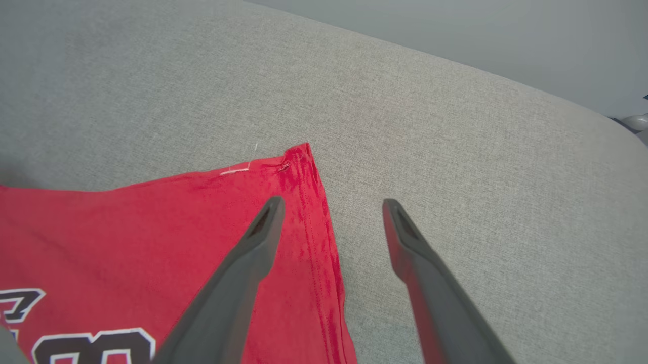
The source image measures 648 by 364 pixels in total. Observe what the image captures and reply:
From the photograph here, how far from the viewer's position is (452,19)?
398mm

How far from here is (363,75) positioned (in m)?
0.283

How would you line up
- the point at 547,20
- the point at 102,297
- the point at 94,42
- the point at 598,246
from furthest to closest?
the point at 547,20 > the point at 94,42 > the point at 598,246 > the point at 102,297

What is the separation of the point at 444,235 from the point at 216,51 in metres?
0.313

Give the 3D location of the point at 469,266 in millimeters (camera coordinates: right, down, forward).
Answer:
(129, 75, 217)

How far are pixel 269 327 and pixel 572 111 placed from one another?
15.93 inches

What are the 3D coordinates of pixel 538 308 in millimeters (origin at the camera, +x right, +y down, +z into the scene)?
(189, 111, 209)

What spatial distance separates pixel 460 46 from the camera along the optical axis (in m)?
0.426

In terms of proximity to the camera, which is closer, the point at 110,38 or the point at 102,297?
the point at 102,297

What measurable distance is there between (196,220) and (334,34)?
268 mm

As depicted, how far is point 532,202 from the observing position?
237 millimetres

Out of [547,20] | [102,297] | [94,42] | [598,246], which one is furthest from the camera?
[547,20]

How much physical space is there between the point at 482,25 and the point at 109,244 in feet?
1.850

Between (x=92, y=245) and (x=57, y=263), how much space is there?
32mm

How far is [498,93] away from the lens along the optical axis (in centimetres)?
28.6

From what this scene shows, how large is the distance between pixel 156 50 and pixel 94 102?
0.089 meters

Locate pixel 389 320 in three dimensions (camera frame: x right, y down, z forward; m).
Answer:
(0.055, 0.115, 0.204)

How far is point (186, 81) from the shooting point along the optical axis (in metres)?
0.270

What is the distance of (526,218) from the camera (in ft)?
0.759

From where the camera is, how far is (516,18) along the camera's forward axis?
1.187ft

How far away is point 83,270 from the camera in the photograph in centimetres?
20.1

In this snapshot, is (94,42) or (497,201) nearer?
(497,201)
